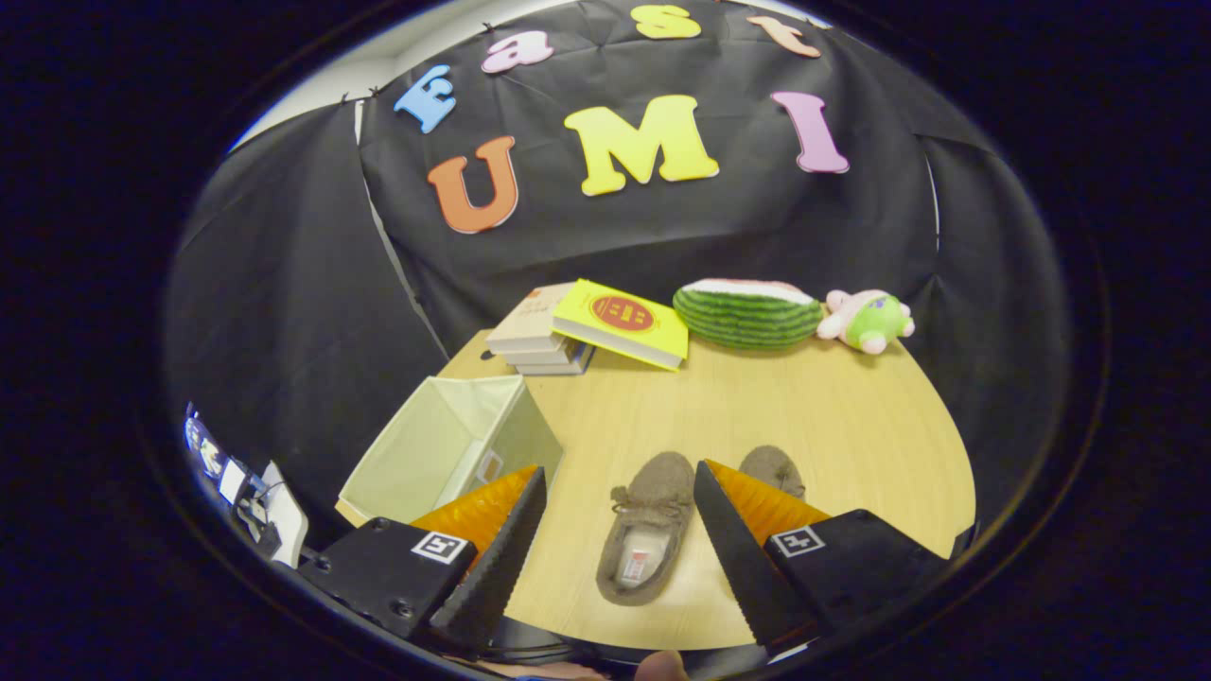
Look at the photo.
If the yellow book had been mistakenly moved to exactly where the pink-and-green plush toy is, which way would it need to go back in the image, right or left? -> left
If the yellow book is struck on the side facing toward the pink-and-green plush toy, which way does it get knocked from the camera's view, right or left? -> left
